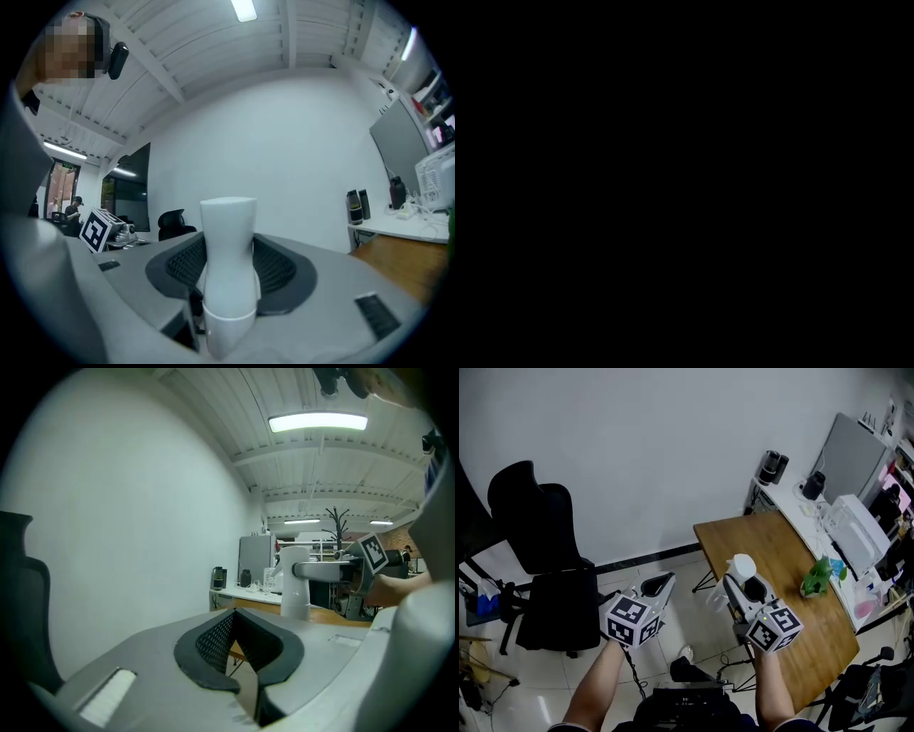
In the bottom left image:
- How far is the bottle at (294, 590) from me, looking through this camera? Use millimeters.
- It's roughly 162 millimeters from the lens.
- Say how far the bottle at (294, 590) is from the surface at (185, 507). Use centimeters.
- ~88.2 centimeters
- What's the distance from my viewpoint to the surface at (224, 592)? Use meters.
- Estimated at 1.001 meters.
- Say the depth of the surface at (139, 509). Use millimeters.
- Maybe 491 millimeters.
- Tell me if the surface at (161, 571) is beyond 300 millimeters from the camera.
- Yes.
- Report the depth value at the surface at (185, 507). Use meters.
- Maybe 0.791 meters.
